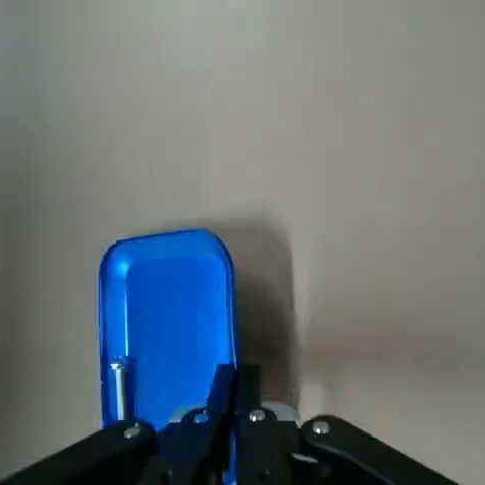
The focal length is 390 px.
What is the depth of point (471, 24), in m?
0.155
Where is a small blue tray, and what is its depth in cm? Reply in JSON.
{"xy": [166, 312], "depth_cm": 16.9}
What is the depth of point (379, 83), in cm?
16.6
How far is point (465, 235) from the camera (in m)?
0.153
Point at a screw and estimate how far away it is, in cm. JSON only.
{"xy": [320, 426], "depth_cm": 10.3}
